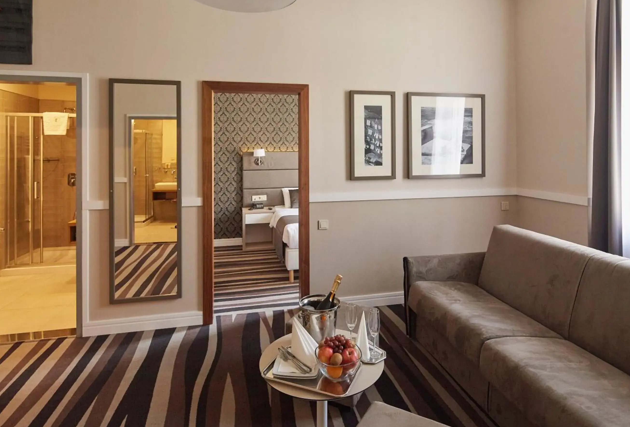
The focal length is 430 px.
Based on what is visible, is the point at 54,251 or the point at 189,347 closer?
the point at 189,347

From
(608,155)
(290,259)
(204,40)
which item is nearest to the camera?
(608,155)

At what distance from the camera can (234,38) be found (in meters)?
3.83

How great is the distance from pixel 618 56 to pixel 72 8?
13.8 ft

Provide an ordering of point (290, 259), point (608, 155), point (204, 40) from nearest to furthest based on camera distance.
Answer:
point (608, 155) < point (204, 40) < point (290, 259)

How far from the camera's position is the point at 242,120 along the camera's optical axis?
24.8 feet

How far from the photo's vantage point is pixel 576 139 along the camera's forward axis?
3653 millimetres

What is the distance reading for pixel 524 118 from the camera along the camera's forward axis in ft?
14.3

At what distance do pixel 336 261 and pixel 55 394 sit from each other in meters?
2.41

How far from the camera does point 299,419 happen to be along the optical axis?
2.41 meters

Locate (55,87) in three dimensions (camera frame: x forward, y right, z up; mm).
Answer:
(6391, -3724, 1804)

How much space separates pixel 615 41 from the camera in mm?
3124

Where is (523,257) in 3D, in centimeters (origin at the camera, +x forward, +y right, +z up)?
(295, 144, -31)

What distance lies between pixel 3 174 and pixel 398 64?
189 inches

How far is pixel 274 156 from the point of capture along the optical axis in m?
7.54

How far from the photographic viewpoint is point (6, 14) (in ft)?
11.2

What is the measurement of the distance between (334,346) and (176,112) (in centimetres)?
266

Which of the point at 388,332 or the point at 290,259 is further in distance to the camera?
the point at 290,259

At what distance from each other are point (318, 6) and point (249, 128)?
3797mm

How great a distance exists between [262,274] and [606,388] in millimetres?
4282

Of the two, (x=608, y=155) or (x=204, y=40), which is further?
(x=204, y=40)

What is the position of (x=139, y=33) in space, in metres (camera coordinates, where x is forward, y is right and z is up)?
(3.65, -1.45, 1.48)

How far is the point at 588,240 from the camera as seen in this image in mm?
3457
